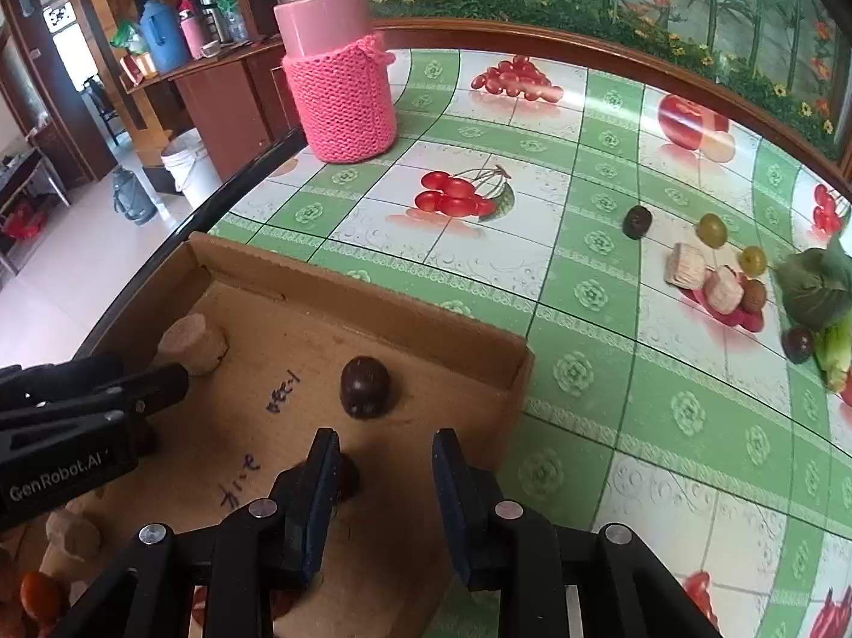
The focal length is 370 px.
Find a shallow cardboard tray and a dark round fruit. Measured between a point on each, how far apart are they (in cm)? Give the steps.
Shallow cardboard tray: at (446, 327), depth ~ 14.2 cm
Dark round fruit: at (365, 388), depth ~ 14.6 cm
Offset in the image plane ~ 4.0 cm
Depth offset = 14.6 - 14.2 = 0.4 cm
Straight-line distance = sqrt(offset in the image plane**2 + depth offset**2) = sqrt(4.0**2 + 0.4**2) = 4.0 cm
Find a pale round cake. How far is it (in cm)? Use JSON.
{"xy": [193, 336], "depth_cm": 17.1}
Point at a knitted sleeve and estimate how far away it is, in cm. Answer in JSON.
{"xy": [340, 98], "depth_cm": 22.4}
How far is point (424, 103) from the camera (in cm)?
32.4
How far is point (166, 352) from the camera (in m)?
0.168
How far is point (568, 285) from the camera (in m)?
0.185
